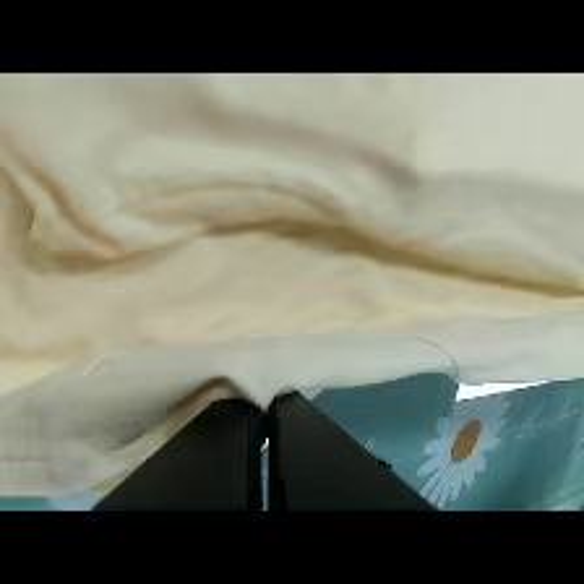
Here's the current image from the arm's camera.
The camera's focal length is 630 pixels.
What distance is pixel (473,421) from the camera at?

Estimated at 20.7 in.

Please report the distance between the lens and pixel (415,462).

19.2 in, roughly.

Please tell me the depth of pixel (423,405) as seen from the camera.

Maybe 18.2 in.

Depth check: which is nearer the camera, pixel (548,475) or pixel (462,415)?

Pixel (462,415) is closest.

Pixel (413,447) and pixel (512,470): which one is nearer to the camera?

Pixel (413,447) is nearer.

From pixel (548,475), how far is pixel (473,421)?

Around 8.8 in, point to point.

